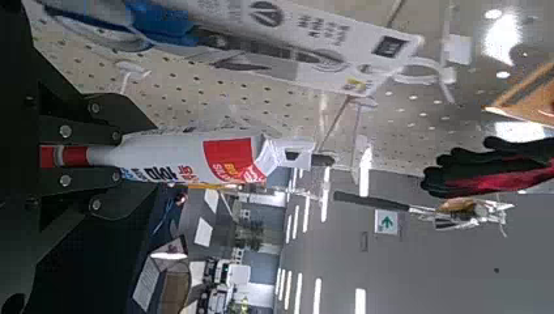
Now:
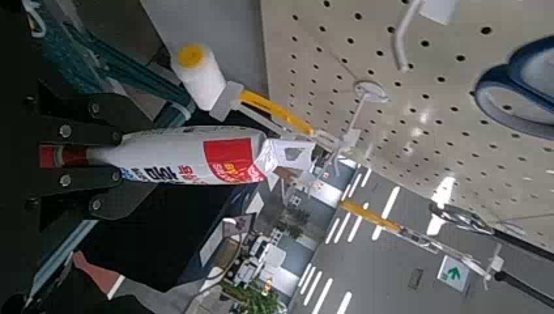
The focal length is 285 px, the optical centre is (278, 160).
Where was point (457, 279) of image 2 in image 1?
[391, 226]
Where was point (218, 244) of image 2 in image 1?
[156, 281]
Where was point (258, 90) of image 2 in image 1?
hidden
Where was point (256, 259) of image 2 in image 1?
[224, 285]
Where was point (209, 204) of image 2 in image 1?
[131, 245]
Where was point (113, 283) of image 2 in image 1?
out of view
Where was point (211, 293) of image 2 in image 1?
out of view
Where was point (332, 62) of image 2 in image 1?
[83, 54]
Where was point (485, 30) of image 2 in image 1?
out of view
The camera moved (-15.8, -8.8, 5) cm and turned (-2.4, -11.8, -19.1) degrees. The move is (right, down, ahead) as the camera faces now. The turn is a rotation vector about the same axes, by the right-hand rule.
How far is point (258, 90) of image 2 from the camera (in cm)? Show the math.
Match in image 1: hidden, so can't triangulate
Depth ≈ 51.1 cm
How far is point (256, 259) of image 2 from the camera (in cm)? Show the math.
Match in image 1: (224, 285)
Lens distortion: small
Corrected for the turn = (224, 285) rotated by (2.4, 11.8, 19.1) degrees = (249, 254)
Disparity in x = 249 − 256 = -7 px, too small to triangulate
Depth ≈ 735.8 cm
